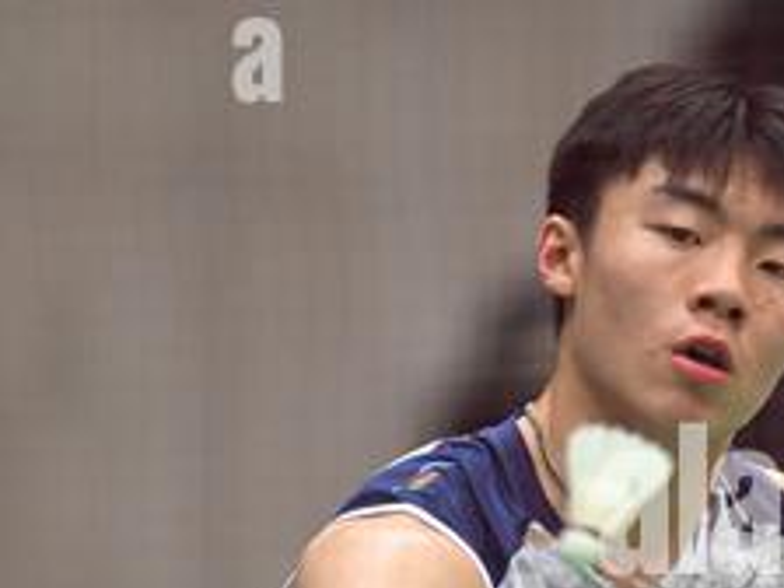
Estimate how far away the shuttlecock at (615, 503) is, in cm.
710.2
